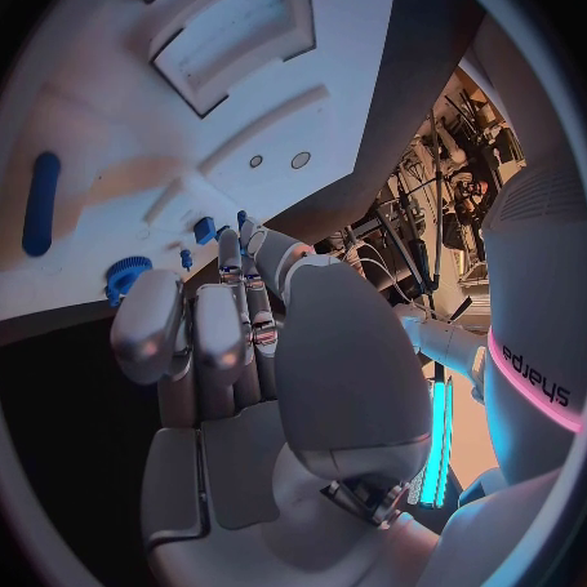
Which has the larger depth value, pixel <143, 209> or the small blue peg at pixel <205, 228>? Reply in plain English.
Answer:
For pixel <143, 209> versus the small blue peg at pixel <205, 228>, the deeper object is the small blue peg at pixel <205, 228>.
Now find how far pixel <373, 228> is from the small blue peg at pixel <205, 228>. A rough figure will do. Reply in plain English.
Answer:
The real-world distance between the small blue peg at pixel <205, 228> and pixel <373, 228> is approximately 1.50m.
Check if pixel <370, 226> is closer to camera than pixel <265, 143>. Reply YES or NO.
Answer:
NO
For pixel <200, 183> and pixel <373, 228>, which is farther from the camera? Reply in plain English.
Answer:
Between pixel <200, 183> and pixel <373, 228>, the greater distance from the camera belongs to pixel <373, 228>.
